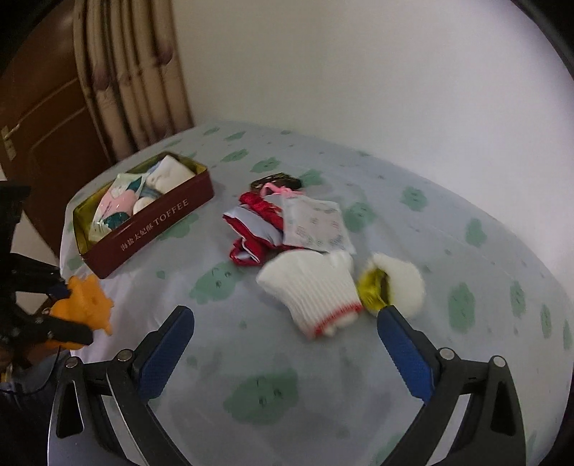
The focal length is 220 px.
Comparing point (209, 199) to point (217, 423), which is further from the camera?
point (209, 199)

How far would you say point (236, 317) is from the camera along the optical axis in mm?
205

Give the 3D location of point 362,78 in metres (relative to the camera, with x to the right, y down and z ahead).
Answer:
(0.145, -0.317, 0.317)

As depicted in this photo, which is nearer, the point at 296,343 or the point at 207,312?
the point at 296,343

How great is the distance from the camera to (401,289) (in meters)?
0.173

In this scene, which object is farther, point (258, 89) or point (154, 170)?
point (258, 89)

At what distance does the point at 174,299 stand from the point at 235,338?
8.6 cm

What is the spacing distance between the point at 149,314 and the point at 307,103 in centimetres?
51.3

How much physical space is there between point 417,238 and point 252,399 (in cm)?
27.6

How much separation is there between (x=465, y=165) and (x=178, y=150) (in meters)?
0.685

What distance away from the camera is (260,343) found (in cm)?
18.6

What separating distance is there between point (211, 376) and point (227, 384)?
0.017 m

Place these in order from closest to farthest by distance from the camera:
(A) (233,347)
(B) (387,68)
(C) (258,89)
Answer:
(A) (233,347)
(B) (387,68)
(C) (258,89)

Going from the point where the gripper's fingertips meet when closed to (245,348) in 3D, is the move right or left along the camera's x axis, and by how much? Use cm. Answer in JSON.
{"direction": "left", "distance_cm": 3.8}

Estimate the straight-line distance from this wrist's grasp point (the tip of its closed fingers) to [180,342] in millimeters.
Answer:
66

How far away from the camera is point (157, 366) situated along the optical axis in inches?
2.61

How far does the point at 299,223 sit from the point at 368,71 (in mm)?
334

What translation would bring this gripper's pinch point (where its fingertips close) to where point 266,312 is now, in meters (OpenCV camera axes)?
(-0.021, 0.030, 0.079)

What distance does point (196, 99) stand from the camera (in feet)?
2.382

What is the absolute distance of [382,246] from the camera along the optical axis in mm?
261

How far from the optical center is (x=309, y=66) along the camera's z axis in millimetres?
369

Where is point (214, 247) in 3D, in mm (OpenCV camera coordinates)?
(-91, 4, 269)

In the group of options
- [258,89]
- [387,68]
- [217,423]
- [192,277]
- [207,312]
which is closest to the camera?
[217,423]

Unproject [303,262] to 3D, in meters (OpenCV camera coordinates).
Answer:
(0.015, 0.016, 0.191)

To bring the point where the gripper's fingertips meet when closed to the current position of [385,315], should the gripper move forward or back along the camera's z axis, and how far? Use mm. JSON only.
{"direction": "back", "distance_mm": 29}

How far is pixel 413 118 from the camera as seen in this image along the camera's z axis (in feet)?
0.997

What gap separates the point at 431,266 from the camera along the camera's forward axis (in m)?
0.236
